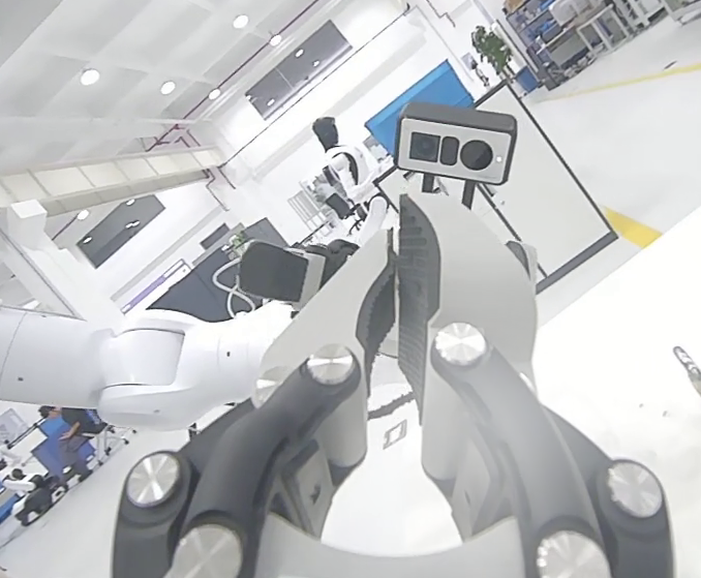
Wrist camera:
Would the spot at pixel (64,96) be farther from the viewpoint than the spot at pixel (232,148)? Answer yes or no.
No
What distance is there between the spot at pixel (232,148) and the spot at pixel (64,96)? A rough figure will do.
2.2 metres
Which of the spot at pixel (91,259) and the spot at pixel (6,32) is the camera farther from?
The spot at pixel (91,259)
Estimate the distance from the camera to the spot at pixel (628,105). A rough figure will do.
4.0 metres
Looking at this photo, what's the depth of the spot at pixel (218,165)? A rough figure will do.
6.8 metres
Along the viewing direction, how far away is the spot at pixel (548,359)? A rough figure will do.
0.5 metres
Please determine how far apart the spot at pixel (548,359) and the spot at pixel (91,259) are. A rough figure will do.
7.0 metres
